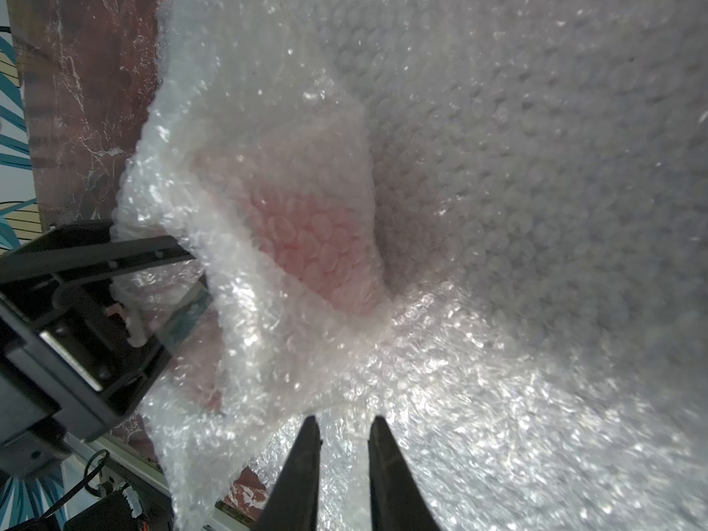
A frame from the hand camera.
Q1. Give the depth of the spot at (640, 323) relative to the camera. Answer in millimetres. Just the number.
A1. 118

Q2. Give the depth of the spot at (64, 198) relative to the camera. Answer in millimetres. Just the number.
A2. 408

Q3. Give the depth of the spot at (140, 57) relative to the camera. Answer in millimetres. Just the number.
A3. 275

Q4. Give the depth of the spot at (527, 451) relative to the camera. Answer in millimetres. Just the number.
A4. 140

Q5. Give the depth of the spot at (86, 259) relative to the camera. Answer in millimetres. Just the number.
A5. 100

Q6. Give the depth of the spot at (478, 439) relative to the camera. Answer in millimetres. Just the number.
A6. 150

